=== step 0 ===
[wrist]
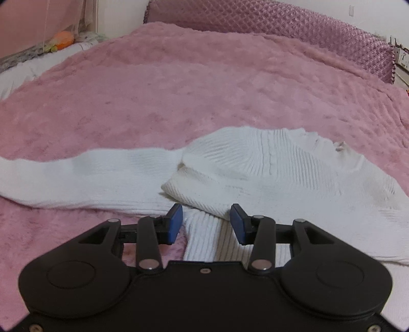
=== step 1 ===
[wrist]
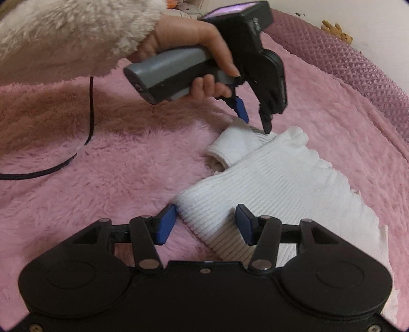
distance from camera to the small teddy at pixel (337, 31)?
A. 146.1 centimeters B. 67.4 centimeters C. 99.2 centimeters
C.
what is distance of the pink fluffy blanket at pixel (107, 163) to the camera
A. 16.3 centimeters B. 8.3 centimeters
A.
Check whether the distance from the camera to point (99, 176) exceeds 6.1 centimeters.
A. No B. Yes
B.
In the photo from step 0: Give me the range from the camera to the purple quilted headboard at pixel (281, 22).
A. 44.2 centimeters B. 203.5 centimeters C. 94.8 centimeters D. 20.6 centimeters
C.
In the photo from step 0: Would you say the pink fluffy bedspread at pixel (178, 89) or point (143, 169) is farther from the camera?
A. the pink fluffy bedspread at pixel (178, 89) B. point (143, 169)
A.
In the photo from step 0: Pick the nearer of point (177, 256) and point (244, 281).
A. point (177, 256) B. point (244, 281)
B.
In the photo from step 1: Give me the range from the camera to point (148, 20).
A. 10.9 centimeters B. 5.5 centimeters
A.
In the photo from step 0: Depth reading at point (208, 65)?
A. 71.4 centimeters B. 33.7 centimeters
A.
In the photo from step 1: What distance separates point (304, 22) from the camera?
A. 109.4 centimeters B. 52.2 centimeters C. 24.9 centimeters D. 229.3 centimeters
A.
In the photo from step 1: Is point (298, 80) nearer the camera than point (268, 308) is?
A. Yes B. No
B.
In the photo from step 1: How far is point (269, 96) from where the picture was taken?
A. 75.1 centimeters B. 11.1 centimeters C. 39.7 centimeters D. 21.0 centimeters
D.
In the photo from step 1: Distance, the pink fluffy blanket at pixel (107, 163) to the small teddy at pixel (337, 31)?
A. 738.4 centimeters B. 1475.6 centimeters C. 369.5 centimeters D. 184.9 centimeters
D.
